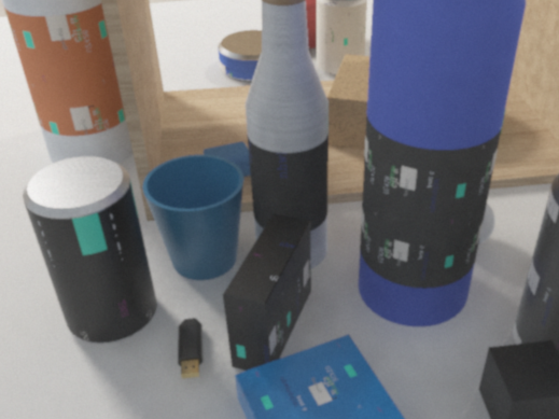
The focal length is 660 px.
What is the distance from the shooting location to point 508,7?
0.350 meters

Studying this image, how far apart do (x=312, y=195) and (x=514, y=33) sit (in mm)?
193

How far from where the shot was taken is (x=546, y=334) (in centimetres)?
42.0

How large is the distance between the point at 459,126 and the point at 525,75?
1.323ft

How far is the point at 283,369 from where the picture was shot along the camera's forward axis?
1.392ft

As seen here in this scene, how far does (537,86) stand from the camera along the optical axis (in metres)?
0.702

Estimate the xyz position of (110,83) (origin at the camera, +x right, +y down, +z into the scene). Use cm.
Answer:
(-15.6, -11.7, 63.4)

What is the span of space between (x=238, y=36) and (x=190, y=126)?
0.187 meters

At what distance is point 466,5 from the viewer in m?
0.343

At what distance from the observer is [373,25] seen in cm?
38.6

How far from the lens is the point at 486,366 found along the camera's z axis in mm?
418

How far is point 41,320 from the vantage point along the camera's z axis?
507 millimetres

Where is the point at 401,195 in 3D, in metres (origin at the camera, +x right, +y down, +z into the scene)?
(0.078, -0.009, 0.420)

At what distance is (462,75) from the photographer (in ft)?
1.188

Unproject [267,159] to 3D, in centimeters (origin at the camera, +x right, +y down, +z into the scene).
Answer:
(-0.8, -3.5, 47.7)

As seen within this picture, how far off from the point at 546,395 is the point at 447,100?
18.5cm
